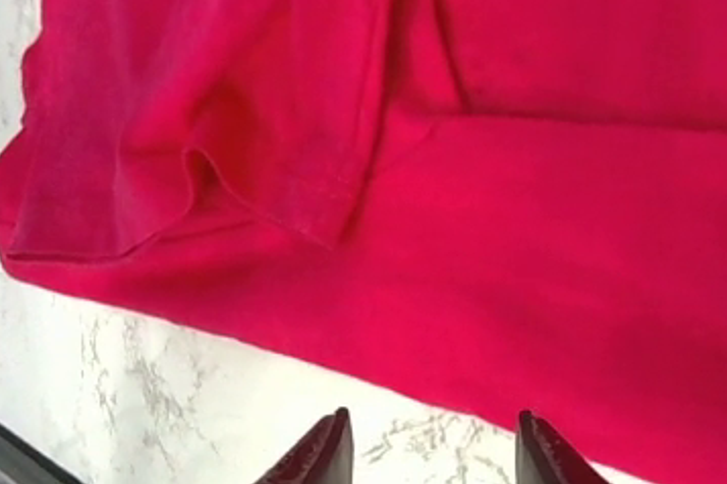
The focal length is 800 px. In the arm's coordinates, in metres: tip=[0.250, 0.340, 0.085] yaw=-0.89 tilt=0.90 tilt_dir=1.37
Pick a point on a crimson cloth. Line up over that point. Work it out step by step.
Crimson cloth: at (675, 143)
Spot straight below the gripper: (592, 363)
Offset right in the image ≈ 0.019 m
Offset up in the image ≈ 0.053 m
Image right, in the arm's axes = (cos(yaw), sin(yaw)) = (cos(-0.89), sin(-0.89)) = (0.629, -0.777)
Image up, in the arm's axes = (-sin(yaw), cos(yaw)) = (0.777, 0.629)
Move = offset right * image right + offset up * image up = 0.019 * (0.629, -0.777) + 0.053 * (0.777, 0.629) = (0.053, 0.019) m
Target = tip + move = (0.250, 0.340) + (0.053, 0.019) = (0.303, 0.359) m
Distance to move = sqrt(0.053^2 + 0.019^2) = 0.056 m
Already lined up (within 0.02 m)? 0.056 >= 0.02, so no
